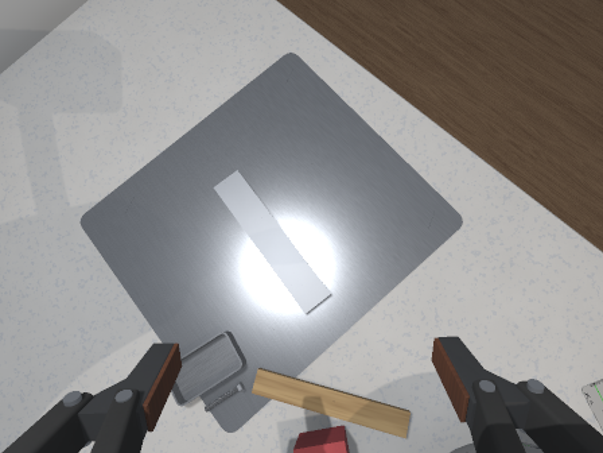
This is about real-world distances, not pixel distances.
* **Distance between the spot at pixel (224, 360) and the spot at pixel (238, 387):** 2.7 cm
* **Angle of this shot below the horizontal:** 76°
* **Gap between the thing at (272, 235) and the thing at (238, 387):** 7.9 cm
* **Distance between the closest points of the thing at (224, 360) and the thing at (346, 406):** 1.3 cm
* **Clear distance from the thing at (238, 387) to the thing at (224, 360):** 0.8 cm
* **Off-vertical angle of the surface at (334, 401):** 90°
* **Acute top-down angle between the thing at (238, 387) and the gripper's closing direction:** 31°
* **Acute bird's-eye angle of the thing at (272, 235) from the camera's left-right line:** 53°
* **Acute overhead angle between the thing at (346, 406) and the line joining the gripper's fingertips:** 15°
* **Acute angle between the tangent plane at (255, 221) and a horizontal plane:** 0°
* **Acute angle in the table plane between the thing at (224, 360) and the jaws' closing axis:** 31°
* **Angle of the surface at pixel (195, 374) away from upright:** 90°
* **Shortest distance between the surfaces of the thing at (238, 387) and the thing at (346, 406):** 0.7 cm
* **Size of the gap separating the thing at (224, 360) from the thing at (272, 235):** 6.3 cm
